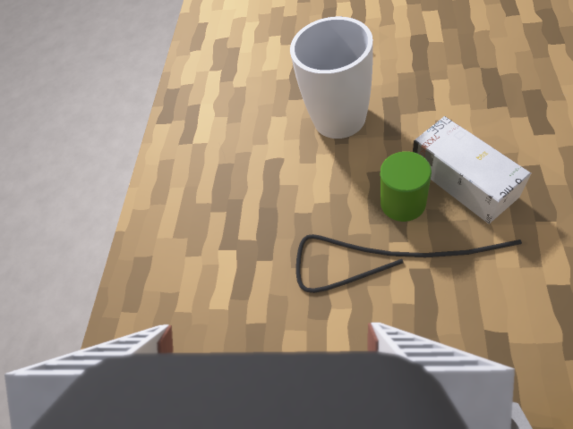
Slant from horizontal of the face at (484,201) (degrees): 90°
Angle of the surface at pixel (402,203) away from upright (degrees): 0°
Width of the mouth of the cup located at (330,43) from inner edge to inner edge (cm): 5.0 cm
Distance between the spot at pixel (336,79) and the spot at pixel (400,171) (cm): 7.4 cm
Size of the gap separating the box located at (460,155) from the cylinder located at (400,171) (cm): 1.2 cm
